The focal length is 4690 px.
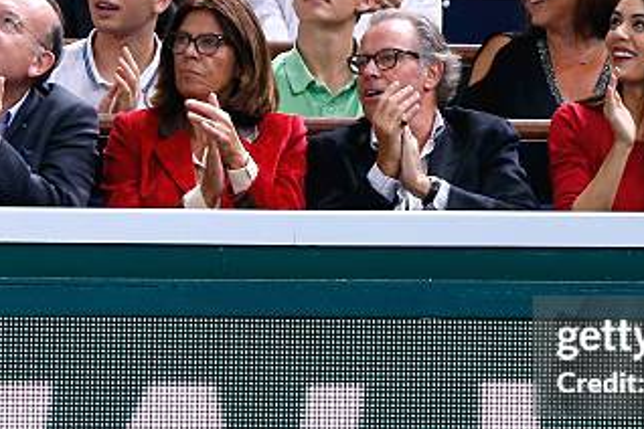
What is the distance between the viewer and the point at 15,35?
1124cm

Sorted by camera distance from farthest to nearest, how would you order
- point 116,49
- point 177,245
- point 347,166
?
point 116,49 > point 347,166 > point 177,245

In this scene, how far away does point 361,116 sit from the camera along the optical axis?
11430 millimetres

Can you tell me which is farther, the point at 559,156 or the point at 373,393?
the point at 559,156

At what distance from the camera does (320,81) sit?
12589 millimetres

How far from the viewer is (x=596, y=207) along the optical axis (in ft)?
33.6

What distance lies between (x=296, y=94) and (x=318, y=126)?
136cm

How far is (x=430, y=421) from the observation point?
6.30 m

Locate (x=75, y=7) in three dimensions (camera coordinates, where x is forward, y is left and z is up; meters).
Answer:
(14.49, 0.76, 0.64)

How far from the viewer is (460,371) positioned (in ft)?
20.7

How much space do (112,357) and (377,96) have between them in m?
4.72

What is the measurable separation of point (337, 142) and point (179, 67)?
0.51 metres

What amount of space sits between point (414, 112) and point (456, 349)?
454 cm

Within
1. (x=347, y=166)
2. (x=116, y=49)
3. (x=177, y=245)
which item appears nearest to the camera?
(x=177, y=245)

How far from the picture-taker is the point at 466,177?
35.5ft

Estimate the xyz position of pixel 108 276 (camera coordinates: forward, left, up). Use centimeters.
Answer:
(624, 28, -8)

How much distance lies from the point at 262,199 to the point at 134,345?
13.2 ft

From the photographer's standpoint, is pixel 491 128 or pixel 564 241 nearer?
pixel 564 241

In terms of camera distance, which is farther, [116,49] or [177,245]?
[116,49]

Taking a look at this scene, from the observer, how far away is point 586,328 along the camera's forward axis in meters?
6.29

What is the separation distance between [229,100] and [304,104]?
159 centimetres

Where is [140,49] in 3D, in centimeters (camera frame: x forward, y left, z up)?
(1295, 50, 46)

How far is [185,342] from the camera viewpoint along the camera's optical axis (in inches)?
247
